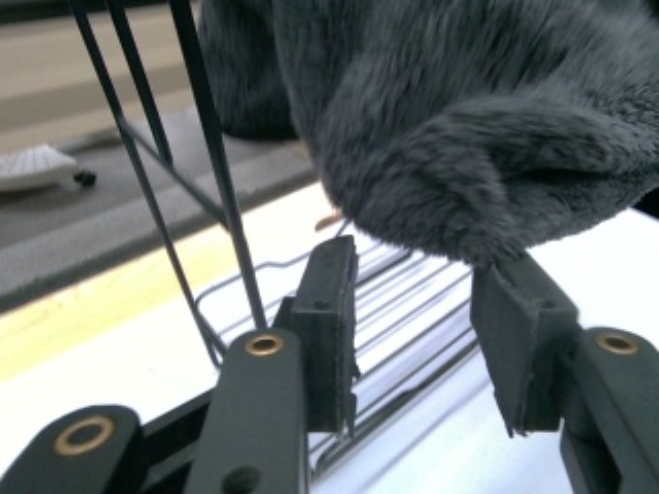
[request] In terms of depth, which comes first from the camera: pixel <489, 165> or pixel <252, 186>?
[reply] For pixel <489, 165> versus pixel <252, 186>, closer to the camera is pixel <489, 165>.
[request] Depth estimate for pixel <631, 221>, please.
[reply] The estimated depth of pixel <631, 221> from the camera is 44.4 cm.
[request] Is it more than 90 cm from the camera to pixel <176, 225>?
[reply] Yes
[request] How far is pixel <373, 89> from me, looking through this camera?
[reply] The distance between the lens and pixel <373, 89> is 9.2 cm.
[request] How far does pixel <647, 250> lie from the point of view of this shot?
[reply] Pixel <647, 250> lies at roughly 40.9 cm from the camera.
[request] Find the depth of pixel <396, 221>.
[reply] By my estimate, pixel <396, 221> is 9.6 cm from the camera.
